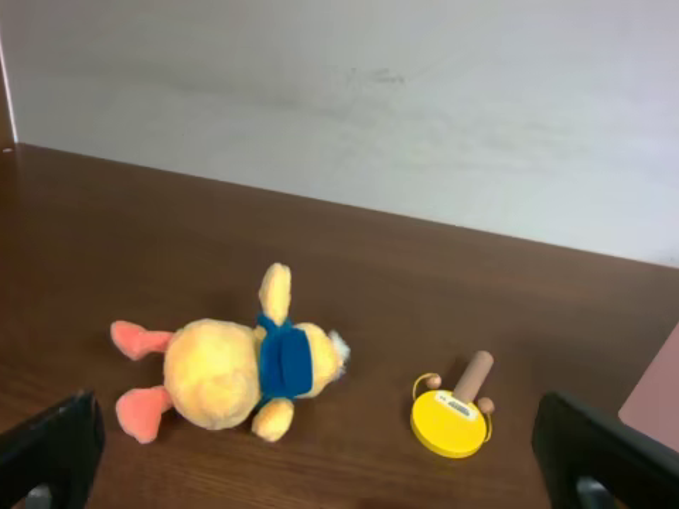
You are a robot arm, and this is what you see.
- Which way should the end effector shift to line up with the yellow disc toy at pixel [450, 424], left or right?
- Right, no doubt.
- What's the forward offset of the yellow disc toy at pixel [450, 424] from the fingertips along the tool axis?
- The yellow disc toy at pixel [450, 424] is 6.2 in ahead.
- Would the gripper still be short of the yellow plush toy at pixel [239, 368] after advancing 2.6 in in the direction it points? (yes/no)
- yes
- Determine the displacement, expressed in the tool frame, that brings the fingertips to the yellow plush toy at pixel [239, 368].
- Measured from the fingertips in gripper coordinates, the yellow plush toy at pixel [239, 368] lies 1.9 in left, 4.2 in down and 5.7 in forward.
